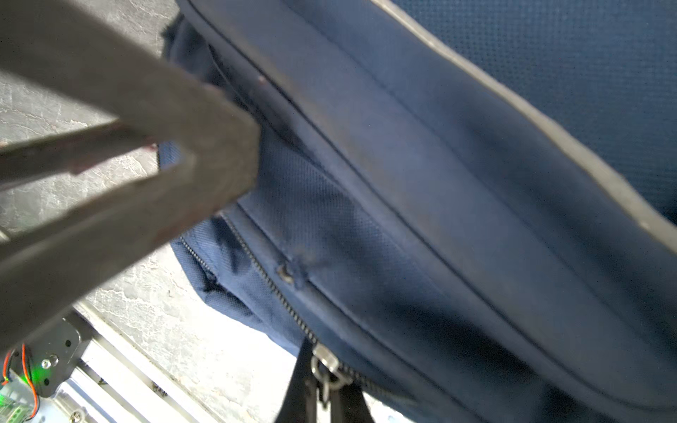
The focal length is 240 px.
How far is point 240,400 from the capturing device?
0.660ft

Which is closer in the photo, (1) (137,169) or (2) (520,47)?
(2) (520,47)

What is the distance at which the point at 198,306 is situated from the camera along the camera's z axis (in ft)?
0.677

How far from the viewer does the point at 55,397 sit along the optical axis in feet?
0.719

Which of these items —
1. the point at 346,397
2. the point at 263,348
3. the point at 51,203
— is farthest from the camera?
the point at 51,203

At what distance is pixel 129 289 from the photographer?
215 millimetres

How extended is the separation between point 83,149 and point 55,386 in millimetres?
277

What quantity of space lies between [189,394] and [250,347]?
72mm

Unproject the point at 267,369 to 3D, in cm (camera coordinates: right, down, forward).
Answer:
(-4.8, 12.4, 19.9)

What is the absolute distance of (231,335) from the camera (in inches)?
7.98

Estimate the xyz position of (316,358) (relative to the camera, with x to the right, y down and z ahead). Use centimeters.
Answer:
(-0.3, 4.4, 7.6)

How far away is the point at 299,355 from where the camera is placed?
0.078m

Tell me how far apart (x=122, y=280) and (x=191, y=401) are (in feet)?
0.389

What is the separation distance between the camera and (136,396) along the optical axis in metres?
0.214

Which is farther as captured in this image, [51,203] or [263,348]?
[51,203]

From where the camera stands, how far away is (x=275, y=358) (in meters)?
0.198

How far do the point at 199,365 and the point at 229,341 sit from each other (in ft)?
0.115
